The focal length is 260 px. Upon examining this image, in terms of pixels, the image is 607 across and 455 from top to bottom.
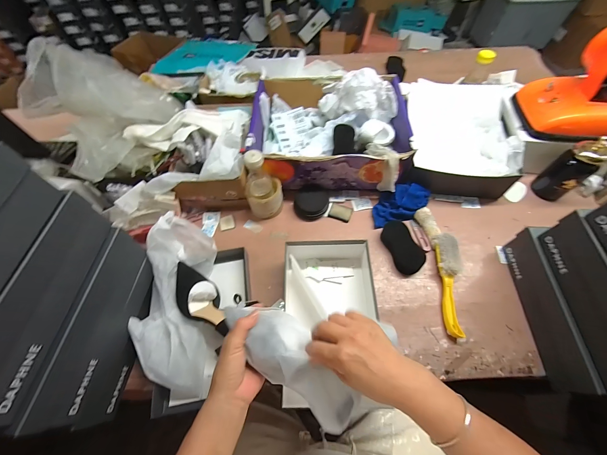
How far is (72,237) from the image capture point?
0.394 metres

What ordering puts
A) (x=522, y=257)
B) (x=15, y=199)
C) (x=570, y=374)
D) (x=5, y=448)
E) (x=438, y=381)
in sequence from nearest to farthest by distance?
(x=438, y=381) → (x=15, y=199) → (x=570, y=374) → (x=522, y=257) → (x=5, y=448)

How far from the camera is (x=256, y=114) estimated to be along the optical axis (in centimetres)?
68.5

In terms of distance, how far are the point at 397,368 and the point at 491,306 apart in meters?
0.407

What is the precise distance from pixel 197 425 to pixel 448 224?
660mm

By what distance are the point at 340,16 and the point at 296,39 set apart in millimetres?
433

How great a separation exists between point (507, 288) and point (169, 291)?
730 mm

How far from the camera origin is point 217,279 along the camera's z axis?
1.961ft

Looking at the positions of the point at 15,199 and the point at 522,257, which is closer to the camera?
the point at 15,199

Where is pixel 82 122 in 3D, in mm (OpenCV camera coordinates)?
(-543, -257, 631)

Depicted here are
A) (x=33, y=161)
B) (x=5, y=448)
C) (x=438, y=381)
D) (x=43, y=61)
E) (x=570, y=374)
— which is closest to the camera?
(x=438, y=381)

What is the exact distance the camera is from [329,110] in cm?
74.6

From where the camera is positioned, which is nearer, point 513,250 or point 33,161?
point 513,250

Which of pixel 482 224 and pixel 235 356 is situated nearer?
pixel 235 356

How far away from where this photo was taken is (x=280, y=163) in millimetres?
634

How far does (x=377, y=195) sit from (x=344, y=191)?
3.53 inches

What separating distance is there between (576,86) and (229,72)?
0.927 metres

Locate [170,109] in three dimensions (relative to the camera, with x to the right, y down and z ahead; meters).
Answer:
(-0.378, -0.337, 0.731)

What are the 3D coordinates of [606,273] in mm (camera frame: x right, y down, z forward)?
(466, 71, 396)

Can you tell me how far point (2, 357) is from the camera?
1.012 feet

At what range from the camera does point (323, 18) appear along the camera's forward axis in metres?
2.140

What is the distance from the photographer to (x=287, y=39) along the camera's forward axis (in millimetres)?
2191

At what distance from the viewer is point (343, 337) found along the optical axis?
0.978 feet
